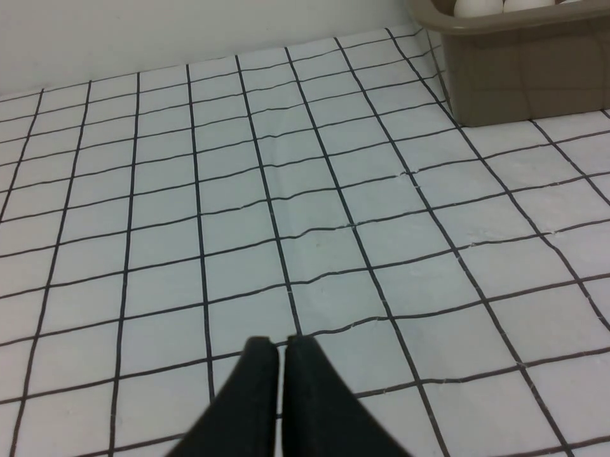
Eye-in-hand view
Q1. If I'm looking through this camera, how far away is point (342,24)? I need it in cm. Number only.
A1. 54.6

Q2. How much depth separates point (236,340) from point (572,165)? I need it in cm. Number only.
A2. 8.2

Q3. camera to point (28,201) longer than camera to point (54,364)?
A3. yes

Q4. I'd like the distance from the camera to point (509,365). I need it in cm. Number only.
A4. 26.6

Q5. Depth of point (155,387) from the viewer? I need it in cm. Number only.
A5. 27.2

